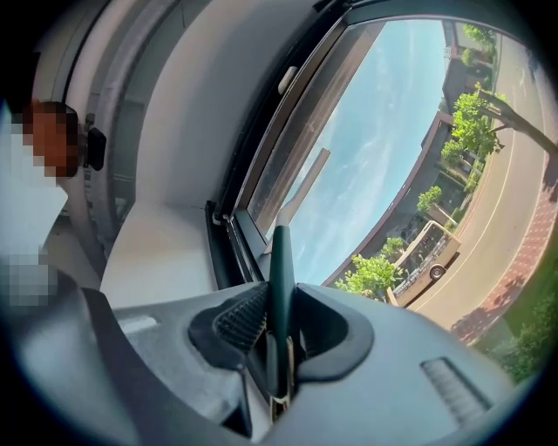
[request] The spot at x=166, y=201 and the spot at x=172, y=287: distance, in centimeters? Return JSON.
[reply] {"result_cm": 30.2}
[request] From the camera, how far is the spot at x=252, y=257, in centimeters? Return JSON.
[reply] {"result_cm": 28.3}
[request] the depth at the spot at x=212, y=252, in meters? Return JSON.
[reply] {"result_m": 0.314}
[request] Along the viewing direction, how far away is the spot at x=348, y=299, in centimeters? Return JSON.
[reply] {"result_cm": 6.8}
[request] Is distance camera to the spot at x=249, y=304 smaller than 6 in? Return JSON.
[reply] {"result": true}
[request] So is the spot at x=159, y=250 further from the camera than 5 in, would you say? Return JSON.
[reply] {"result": true}
